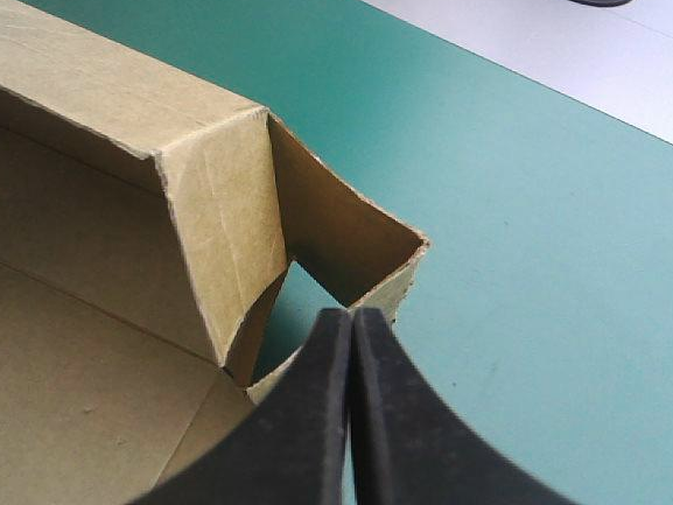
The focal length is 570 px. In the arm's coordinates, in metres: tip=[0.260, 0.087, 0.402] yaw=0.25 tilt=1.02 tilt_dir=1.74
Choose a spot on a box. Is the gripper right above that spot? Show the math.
Box: at (147, 204)
Where the gripper would land: below the picture
Error right in the picture ~ -0.121 m
Error up in the picture ~ 0.224 m
Picture right, in the arm's axes = (cos(yaw), sin(yaw)) = (cos(0.25), sin(0.25)) = (0.969, 0.247)
Picture up, in the arm's axes = (-sin(yaw), cos(yaw)) = (-0.247, 0.969)
Move = error right * picture right + error up * picture up = -0.121 * (0.969, 0.247) + 0.224 * (-0.247, 0.969) = (-0.173, 0.187) m
New position = tip + move = (0.260, 0.087) + (-0.173, 0.187) = (0.087, 0.274) m
Distance to move = sqrt((-0.173)**2 + 0.187**2) = 0.255 m
Lined up (within 0.02 m)? 0.255 >= 0.02, so no
